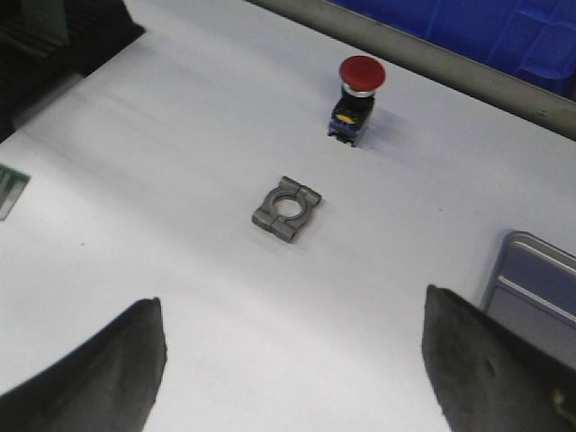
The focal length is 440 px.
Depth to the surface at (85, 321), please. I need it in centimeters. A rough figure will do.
32
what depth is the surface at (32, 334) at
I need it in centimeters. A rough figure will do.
31
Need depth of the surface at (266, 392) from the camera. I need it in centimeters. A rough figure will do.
30
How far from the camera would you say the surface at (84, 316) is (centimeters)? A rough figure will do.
32
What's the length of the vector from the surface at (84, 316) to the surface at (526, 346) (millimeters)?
306
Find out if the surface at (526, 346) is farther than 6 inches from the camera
nope
